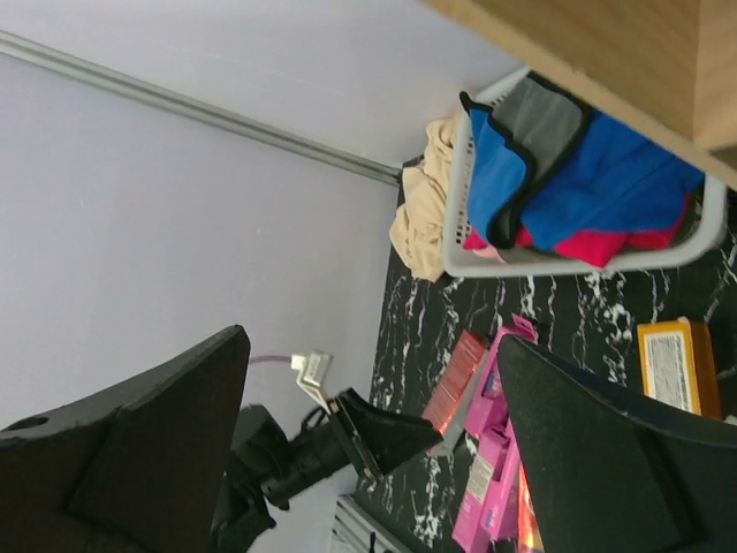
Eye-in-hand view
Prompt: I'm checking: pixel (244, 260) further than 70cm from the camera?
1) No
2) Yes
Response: 2

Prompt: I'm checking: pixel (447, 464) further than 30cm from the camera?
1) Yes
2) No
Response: 1

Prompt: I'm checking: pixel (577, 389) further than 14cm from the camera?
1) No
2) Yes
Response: 1

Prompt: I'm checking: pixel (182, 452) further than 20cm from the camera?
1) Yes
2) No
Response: 2

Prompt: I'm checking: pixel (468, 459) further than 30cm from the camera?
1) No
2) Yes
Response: 2

